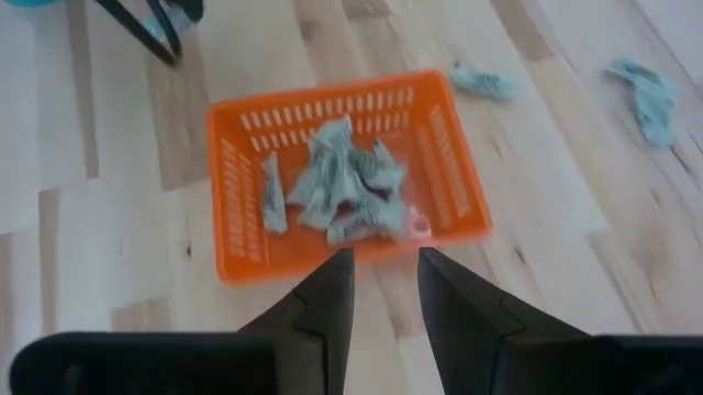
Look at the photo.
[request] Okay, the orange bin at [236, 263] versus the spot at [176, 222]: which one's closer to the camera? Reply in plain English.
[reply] Looking at the orange bin at [236, 263] and the spot at [176, 222], the camera sits closer to the orange bin at [236, 263].
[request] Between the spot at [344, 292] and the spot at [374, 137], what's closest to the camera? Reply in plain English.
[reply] In this photo, of the spot at [344, 292] and the spot at [374, 137], the one closer to the camera is the spot at [344, 292].
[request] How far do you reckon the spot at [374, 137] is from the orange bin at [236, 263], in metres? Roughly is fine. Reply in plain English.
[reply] The distance from the spot at [374, 137] to the orange bin at [236, 263] is 0.14 m.
